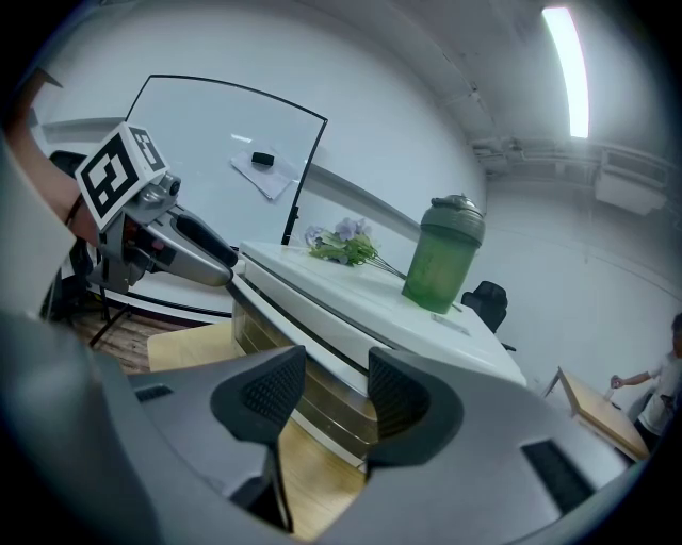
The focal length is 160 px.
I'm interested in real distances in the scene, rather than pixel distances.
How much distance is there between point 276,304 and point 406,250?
6.278 ft

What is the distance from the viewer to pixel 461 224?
6.09 inches

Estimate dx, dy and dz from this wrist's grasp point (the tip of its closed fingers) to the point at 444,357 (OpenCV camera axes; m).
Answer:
(0.093, 0.019, 0.000)

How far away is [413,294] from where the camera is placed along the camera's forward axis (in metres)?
0.203

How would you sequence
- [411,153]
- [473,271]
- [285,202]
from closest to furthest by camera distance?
[285,202], [411,153], [473,271]

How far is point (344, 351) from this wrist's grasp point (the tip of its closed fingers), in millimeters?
37

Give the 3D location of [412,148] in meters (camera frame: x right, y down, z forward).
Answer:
(0.718, -1.176, 1.265)

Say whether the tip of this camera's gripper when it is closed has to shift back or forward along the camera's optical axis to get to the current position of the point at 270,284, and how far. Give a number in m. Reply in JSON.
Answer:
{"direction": "forward", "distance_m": 0.081}

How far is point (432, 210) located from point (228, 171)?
0.944 m

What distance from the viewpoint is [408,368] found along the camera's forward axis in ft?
0.202

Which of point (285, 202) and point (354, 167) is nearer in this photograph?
point (285, 202)

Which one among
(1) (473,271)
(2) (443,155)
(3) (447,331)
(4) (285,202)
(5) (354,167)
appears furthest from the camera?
(1) (473,271)

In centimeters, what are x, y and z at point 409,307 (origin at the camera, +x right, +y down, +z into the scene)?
(8.4, 4.6, 18.0)

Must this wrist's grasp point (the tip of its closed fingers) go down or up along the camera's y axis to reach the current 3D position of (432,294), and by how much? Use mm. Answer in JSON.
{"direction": "up", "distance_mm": 21}

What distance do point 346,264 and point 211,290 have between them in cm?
125.3

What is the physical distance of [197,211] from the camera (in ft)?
2.137

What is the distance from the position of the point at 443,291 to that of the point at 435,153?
2038 millimetres

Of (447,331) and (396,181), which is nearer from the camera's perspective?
(447,331)

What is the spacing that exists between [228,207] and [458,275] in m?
0.975

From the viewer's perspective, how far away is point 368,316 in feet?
0.467

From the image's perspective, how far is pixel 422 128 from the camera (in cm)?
123.2

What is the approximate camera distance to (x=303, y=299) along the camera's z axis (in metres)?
0.174

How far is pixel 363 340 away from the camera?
13.8 cm

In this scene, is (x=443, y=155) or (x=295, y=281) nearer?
(x=295, y=281)

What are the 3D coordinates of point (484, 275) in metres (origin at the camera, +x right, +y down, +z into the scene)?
(2.408, 0.103, 2.128)

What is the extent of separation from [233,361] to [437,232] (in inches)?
8.78

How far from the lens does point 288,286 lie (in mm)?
185
